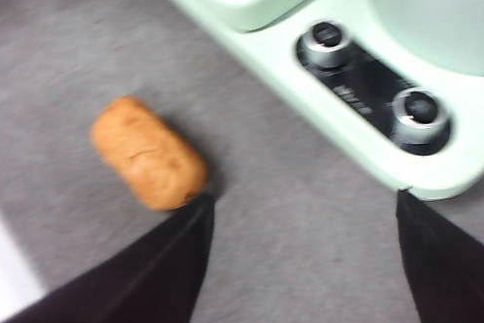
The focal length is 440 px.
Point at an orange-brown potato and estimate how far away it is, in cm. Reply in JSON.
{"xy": [147, 151], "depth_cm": 29.6}
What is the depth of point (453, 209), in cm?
32.4
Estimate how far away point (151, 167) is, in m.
0.293
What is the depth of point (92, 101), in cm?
37.6
